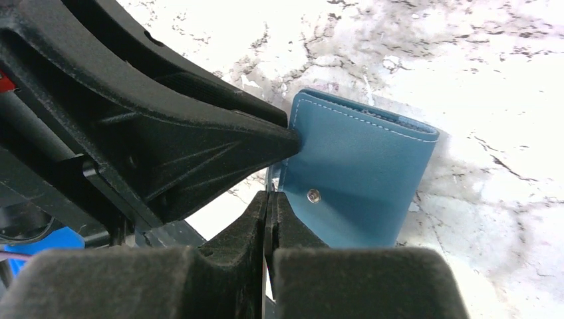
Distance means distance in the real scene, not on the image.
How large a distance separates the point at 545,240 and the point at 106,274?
156 millimetres

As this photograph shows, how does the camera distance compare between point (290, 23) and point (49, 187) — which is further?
point (290, 23)

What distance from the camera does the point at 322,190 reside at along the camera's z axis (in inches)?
6.19

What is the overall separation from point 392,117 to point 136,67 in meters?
0.12

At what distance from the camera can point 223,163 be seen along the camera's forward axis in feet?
0.46

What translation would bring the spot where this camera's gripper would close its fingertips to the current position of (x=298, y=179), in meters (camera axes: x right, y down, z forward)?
(0.015, -0.008, 0.013)

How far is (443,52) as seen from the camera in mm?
122

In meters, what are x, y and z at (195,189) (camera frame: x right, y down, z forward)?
(-0.044, 0.014, 0.143)

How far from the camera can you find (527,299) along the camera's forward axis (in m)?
0.13

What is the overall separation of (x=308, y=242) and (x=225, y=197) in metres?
0.18

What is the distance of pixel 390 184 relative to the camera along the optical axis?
136 mm

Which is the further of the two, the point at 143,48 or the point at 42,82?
the point at 143,48

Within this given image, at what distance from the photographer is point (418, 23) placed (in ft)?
0.41

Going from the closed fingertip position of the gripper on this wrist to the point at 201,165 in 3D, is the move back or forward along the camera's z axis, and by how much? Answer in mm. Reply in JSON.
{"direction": "back", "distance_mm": 19}

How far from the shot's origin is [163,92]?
0.10m

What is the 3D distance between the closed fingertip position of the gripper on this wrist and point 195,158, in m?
0.04

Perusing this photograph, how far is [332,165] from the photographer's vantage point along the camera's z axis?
0.492ft

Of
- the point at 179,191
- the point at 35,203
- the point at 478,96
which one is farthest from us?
the point at 179,191

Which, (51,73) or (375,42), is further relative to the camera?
(375,42)

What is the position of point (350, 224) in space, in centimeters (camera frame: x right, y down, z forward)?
(3.5, 3.4, 15.4)

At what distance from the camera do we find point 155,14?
9.58 inches

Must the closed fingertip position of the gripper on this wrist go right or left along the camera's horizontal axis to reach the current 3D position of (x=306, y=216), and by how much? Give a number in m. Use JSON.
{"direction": "right", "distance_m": 0.020}

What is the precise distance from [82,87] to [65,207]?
4.4cm

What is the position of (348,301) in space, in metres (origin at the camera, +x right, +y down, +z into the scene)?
(0.007, 0.015, 0.030)

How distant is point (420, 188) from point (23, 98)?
0.16m

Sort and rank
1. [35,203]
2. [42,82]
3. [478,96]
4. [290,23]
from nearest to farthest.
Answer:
[42,82], [35,203], [478,96], [290,23]

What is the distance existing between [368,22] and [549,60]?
7.2 cm
